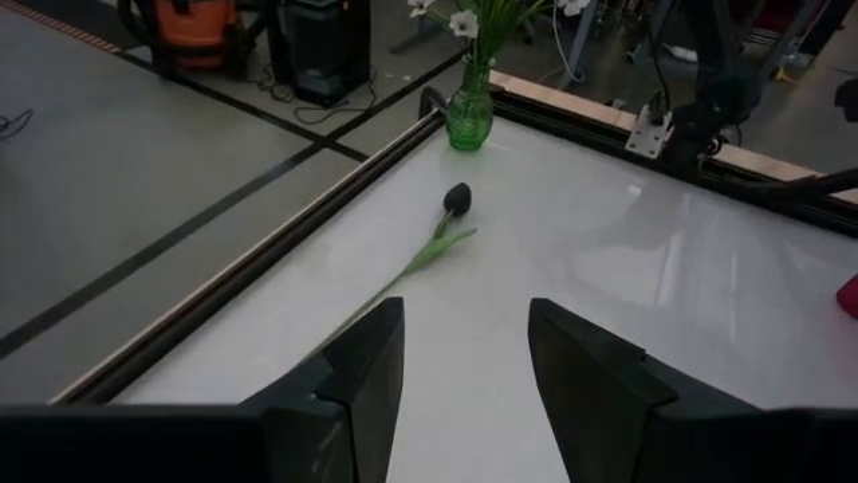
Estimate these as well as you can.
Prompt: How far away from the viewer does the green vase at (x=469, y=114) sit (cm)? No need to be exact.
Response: Estimated at 64 cm.

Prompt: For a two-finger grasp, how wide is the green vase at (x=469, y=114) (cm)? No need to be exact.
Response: Something like 6 cm.

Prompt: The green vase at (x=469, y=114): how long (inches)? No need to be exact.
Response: It's about 5 in long.

